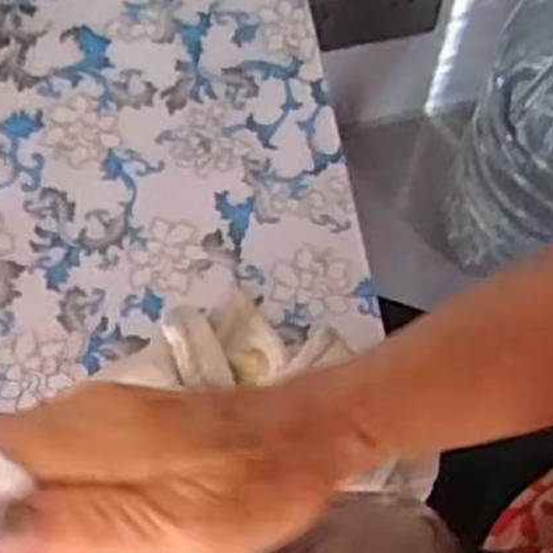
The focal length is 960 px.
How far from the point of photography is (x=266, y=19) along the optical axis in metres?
0.591

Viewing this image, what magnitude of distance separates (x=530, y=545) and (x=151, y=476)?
0.276 m

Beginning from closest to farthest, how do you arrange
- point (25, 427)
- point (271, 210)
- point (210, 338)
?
point (25, 427)
point (210, 338)
point (271, 210)

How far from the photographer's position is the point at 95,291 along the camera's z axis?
528 mm

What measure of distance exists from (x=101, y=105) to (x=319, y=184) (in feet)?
0.439

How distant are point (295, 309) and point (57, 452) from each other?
29.1 cm

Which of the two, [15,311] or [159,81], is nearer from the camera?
[15,311]

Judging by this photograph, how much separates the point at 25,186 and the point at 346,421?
1.071ft

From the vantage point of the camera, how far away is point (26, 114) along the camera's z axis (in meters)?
0.567

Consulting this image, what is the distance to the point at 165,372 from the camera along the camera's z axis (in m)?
0.479

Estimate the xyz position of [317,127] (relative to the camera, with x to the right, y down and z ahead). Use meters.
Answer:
(0.024, -0.084, 0.563)

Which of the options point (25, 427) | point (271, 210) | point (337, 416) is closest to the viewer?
point (25, 427)

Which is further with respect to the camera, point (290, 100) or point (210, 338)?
point (290, 100)

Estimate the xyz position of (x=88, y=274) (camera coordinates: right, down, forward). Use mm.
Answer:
(-102, 0, 530)

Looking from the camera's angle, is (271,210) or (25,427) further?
(271,210)

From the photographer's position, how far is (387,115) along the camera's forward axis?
1.160 m

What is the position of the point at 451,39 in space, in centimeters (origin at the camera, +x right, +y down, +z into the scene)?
(19.0, -25.4, 106.7)

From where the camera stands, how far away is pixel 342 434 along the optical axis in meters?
0.278

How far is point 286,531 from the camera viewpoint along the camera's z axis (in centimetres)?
26.3

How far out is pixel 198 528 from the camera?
0.799 ft

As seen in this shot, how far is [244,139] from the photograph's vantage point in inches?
22.13

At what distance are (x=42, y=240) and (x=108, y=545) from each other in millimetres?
325

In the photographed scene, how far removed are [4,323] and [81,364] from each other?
0.165ft
